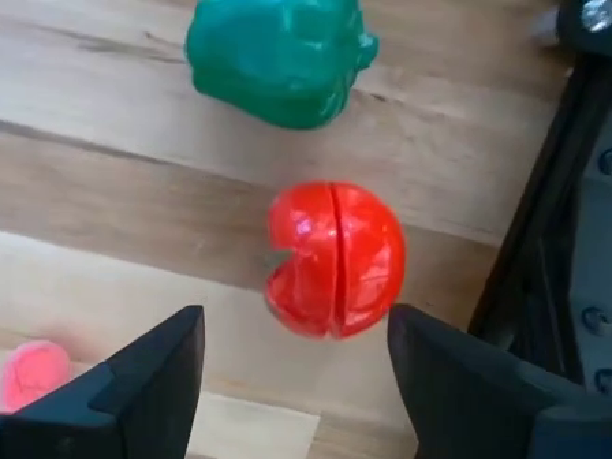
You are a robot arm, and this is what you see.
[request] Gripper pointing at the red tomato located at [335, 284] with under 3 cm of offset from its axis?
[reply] Yes.
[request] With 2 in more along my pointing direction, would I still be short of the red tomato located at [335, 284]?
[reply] No.
